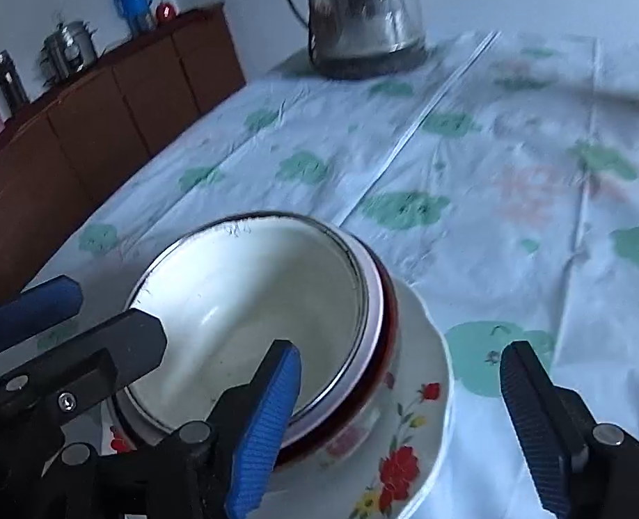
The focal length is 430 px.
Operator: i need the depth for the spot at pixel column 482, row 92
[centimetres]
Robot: Around 42.7 centimetres.
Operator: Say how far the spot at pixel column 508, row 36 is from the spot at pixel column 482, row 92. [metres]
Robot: Around 0.238 metres.
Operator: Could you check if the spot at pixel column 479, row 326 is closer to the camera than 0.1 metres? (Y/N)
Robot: N.
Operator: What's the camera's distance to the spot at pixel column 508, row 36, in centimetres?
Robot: Around 55.9 centimetres.
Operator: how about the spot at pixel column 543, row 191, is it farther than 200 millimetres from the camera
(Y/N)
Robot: Y.
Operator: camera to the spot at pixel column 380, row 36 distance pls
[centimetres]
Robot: Around 50.5 centimetres.
